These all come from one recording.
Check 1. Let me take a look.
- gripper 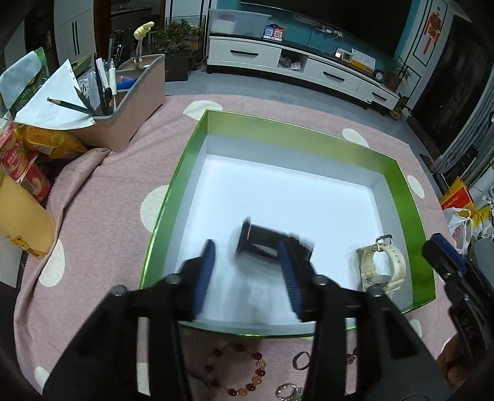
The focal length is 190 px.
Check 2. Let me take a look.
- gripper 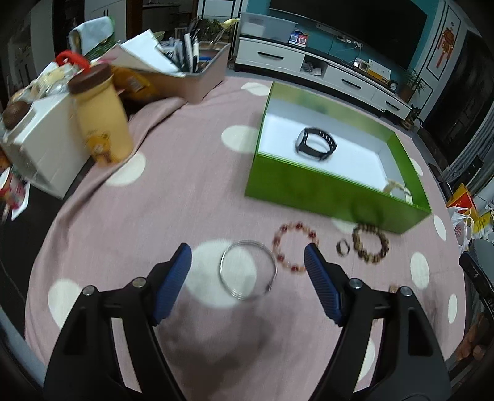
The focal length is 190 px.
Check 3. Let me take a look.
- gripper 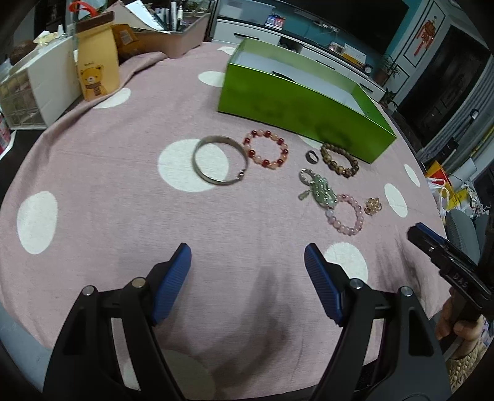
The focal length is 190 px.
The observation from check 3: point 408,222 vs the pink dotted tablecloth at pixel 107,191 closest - the pink dotted tablecloth at pixel 107,191
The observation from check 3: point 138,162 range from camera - 0.167 m
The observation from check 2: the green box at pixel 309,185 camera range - 0.192 m
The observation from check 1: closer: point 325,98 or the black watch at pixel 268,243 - the black watch at pixel 268,243
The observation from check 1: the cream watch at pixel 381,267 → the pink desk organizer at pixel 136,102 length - 0.427 m
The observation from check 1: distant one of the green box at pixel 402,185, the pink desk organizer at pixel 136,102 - the pink desk organizer
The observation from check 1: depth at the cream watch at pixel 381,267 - 0.194 m
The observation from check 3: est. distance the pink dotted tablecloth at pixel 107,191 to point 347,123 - 0.298 m
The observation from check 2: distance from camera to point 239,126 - 0.310 m
